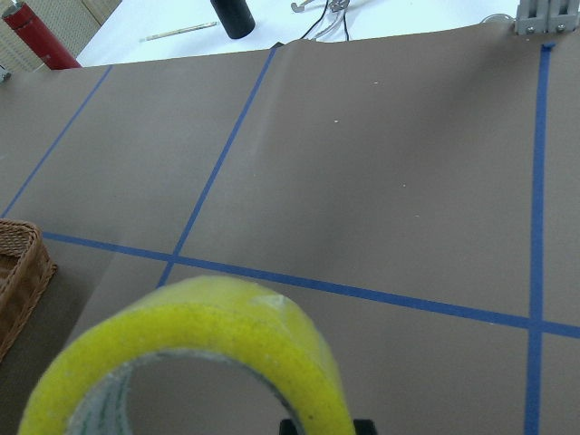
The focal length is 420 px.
Q1. In terms of distance to the camera, which is greater: point (493, 107) or point (200, 333)?
A1. point (493, 107)

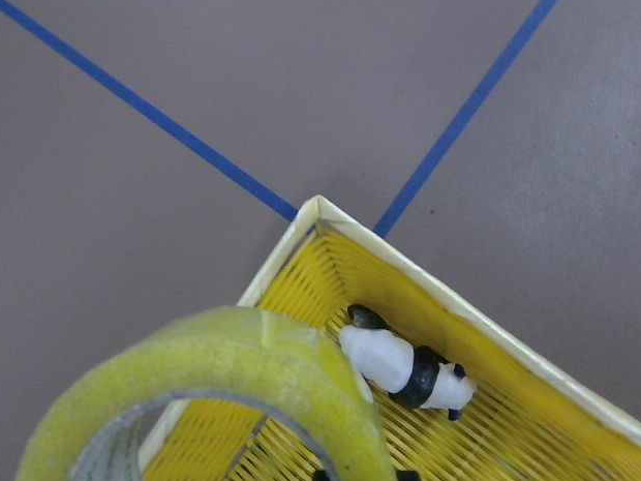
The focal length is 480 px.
Q2. In terms of distance to the camera, which is greater: point (425, 276) or point (160, 164)?
A2. point (160, 164)

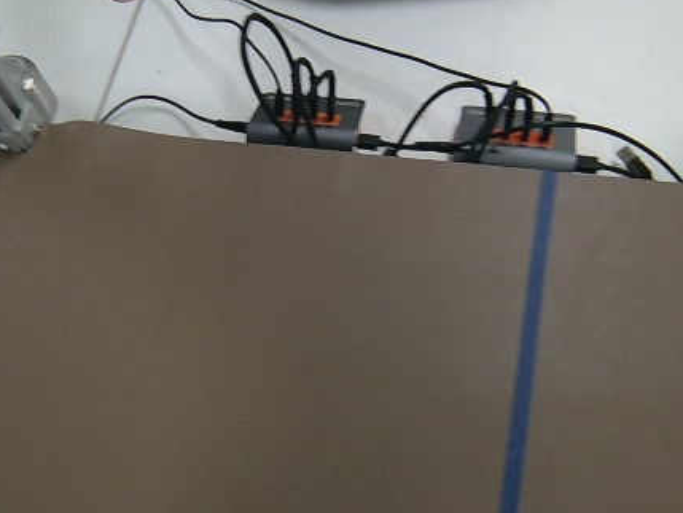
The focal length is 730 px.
Q3. In terms of distance to the camera, which is greater: point (409, 303) or point (34, 29)?
A3. point (34, 29)

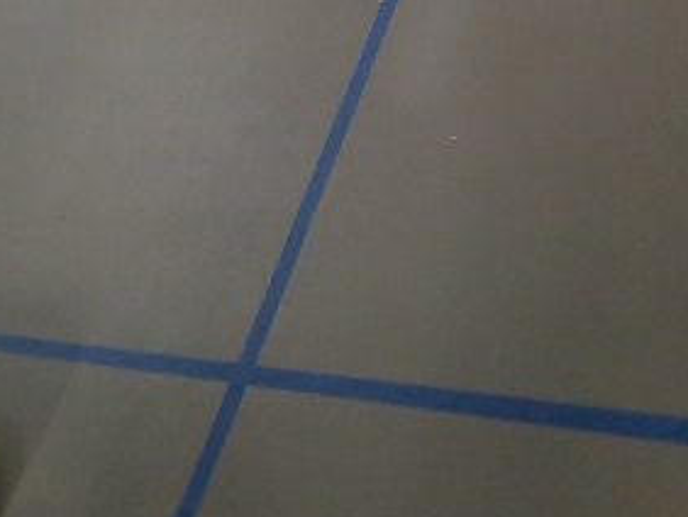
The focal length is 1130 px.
Q4. In terms of distance to the camera, which is greater: point (591, 267) or point (162, 159)?
A4. point (162, 159)

